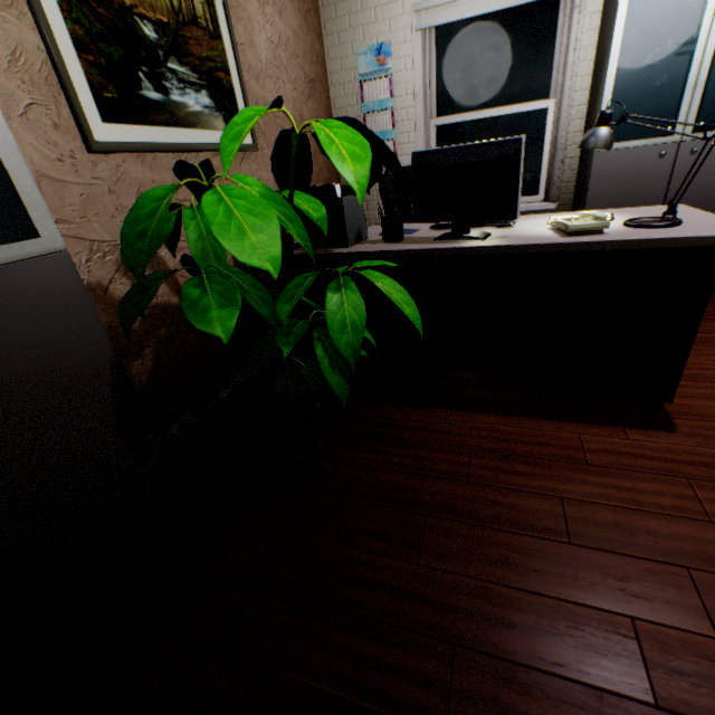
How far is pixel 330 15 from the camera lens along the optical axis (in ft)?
11.0

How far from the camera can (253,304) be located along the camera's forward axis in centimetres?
137

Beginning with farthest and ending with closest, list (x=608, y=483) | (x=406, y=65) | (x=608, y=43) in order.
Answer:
(x=406, y=65)
(x=608, y=43)
(x=608, y=483)

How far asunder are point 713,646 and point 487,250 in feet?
4.93

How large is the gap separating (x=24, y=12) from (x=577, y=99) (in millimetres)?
3701

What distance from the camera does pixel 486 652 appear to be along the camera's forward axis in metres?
1.02

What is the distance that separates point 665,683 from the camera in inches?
36.4

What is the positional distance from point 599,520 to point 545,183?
3.30 m

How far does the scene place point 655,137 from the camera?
104 inches

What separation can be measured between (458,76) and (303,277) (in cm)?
331

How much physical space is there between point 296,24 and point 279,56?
492 millimetres

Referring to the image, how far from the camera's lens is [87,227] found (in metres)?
1.54

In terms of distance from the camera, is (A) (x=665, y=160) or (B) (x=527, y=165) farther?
(B) (x=527, y=165)

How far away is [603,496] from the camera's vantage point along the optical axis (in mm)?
1420

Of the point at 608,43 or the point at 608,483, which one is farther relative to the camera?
the point at 608,43

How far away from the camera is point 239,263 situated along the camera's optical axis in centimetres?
248

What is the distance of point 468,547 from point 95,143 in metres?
2.22

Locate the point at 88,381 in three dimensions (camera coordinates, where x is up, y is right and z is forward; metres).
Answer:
(-0.07, -0.79, 1.05)

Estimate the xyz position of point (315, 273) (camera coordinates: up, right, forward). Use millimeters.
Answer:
(330, -164, 1397)

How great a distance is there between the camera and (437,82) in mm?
3465

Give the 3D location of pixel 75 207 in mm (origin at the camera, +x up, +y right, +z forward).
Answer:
(627, -1177, 1491)

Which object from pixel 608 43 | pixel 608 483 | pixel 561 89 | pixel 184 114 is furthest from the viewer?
pixel 561 89

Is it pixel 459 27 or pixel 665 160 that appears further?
pixel 459 27
